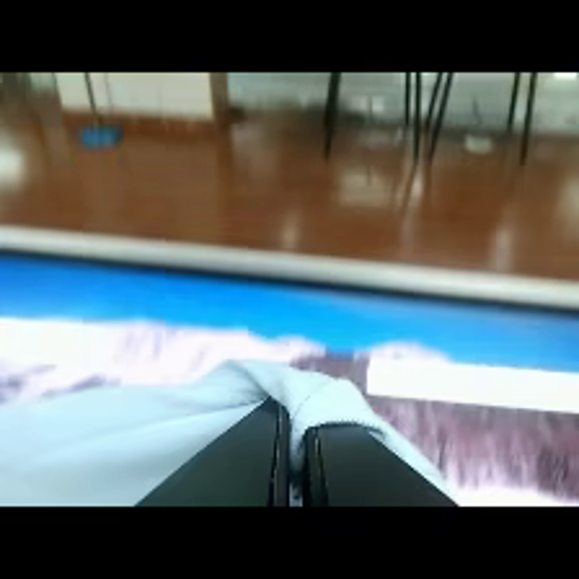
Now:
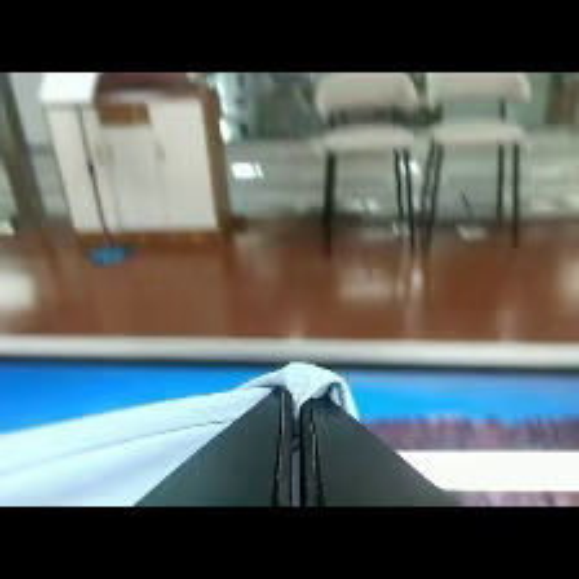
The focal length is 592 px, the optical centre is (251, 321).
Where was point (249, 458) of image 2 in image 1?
on the gripper
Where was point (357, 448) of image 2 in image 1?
on the gripper
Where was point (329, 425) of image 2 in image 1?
on the gripper
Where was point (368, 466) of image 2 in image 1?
on the gripper
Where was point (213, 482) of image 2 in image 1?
on the gripper
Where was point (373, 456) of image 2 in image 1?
on the gripper
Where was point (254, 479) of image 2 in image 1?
on the gripper
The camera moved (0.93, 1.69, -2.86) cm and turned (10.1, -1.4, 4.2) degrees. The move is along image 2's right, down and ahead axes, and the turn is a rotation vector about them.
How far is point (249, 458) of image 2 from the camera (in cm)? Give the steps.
In image 1: it moves with the camera, so can't triangulate
Estimated depth ≈ 12.1 cm
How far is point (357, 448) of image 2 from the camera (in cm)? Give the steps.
In image 1: it moves with the camera, so can't triangulate
Estimated depth ≈ 12.7 cm
